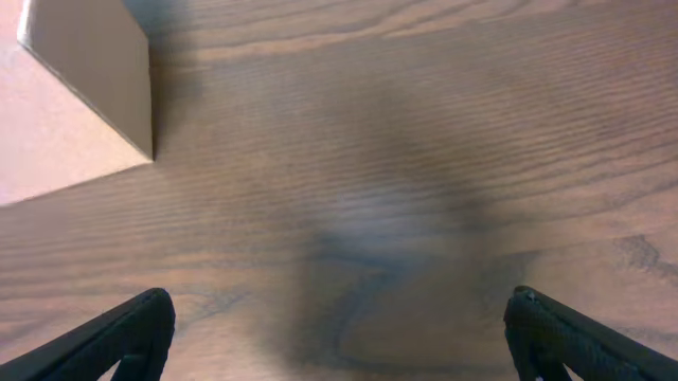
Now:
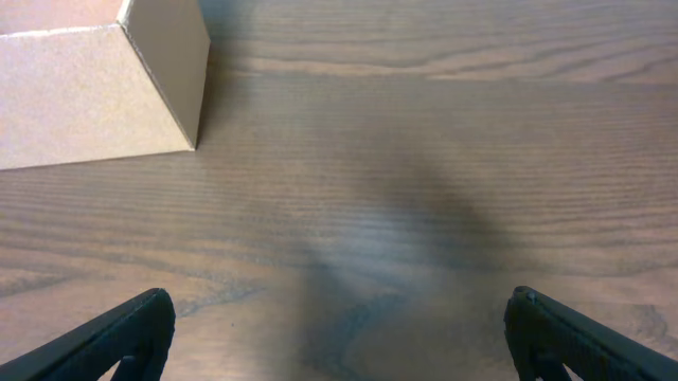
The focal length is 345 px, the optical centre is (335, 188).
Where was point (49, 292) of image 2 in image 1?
[28, 340]
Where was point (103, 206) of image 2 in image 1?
[68, 239]
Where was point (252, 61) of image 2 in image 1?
[198, 54]
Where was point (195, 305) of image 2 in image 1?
[182, 323]
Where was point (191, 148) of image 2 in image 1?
[148, 160]
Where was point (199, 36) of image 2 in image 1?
[132, 37]
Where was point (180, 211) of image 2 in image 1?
[149, 228]
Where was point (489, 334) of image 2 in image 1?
[484, 296]
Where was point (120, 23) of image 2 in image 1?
[22, 44]
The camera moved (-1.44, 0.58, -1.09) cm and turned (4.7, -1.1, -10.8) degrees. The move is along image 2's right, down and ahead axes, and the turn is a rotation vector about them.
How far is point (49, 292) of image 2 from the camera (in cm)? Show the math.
Same point in image 1: (28, 340)
Lens distortion: small
Corrected for the turn = (28, 340) rotated by (-4.7, 1.1, 10.8) degrees = (4, 310)
Disparity in x = 4 - 49 = -45 px
Pixels from centre = 4 - 335 = -331 px
Depth = (focal length * move right - pixels from centre * move ahead) / disparity = (345 * (-1.44) - (-331) * (-1.09)) / (-45) = (-496.8 - 360.79) / (-45) = -857.59 / (-45) = 19.1 cm
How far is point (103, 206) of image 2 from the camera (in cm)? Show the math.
Same point in image 1: (68, 239)
Lens distortion: small
Corrected for the turn = (68, 239) rotated by (-4.7, 1.1, 10.8) degrees = (69, 217)
Disparity in x = 69 - 103 = -34 px
Pixels from centre = 69 - 335 = -266 px
Depth = (focal length * move right - pixels from centre * move ahead) / disparity = (345 * (-1.44) - (-266) * (-1.09)) / (-34) = (-496.8 - 289.94) / (-34) = -786.74 / (-34) = 23.1 cm
